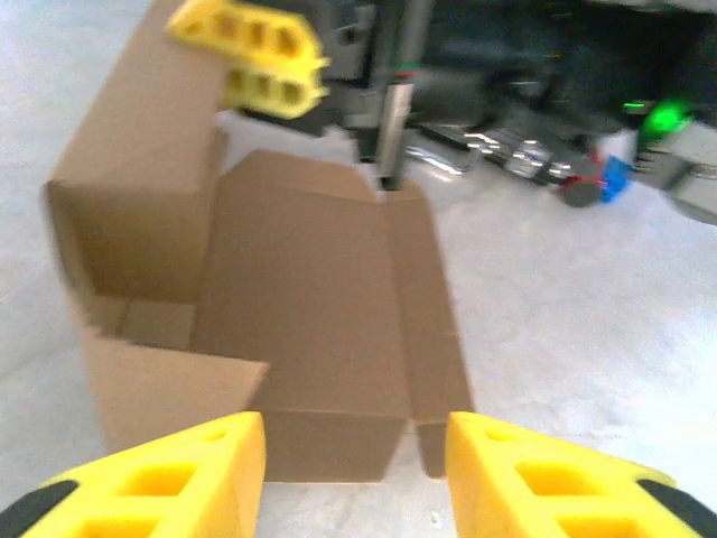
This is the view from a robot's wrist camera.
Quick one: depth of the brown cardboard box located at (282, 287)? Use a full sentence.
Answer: From the lens, the brown cardboard box located at (282, 287) is about 31.0 cm away.
